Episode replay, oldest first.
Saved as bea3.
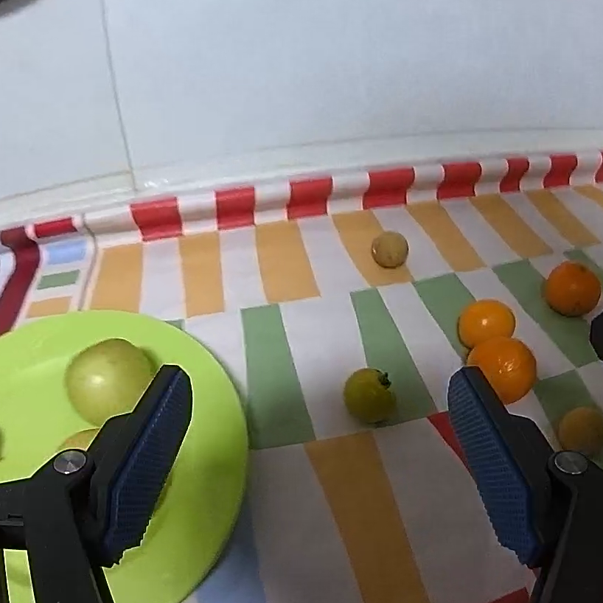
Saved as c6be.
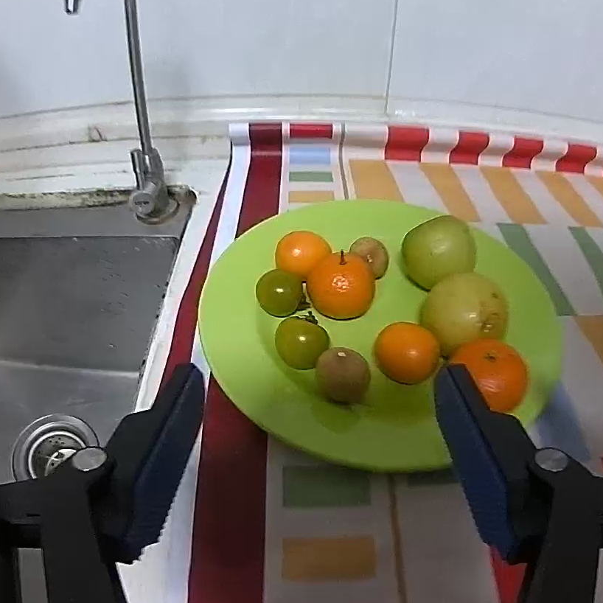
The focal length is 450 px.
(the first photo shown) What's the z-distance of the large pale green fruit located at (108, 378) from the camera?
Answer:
8.1 in.
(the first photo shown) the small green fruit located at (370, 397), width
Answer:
1.0 in.
